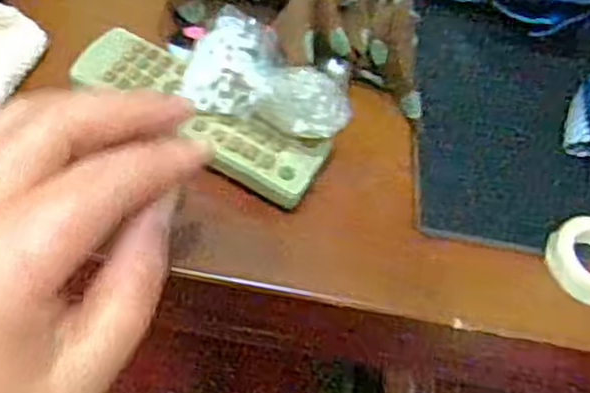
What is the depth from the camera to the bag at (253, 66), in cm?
33.2
